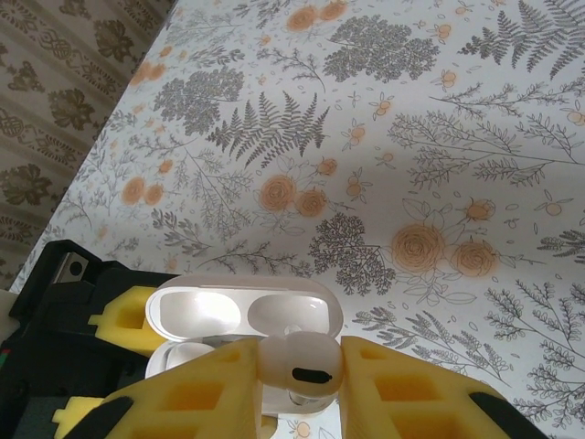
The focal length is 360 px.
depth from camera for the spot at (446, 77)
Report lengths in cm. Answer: 32.8
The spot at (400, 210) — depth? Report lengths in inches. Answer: 11.8
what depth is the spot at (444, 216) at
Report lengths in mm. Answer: 284
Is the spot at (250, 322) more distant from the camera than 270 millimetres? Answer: No
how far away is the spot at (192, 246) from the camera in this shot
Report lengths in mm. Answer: 385
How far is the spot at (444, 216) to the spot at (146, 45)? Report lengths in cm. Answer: 63.6
